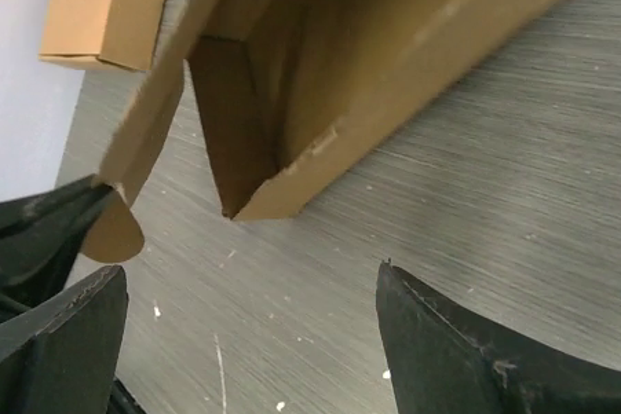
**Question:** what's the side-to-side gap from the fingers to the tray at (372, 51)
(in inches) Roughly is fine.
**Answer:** right: 3

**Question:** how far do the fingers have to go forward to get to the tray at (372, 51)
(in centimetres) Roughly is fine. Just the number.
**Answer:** 25

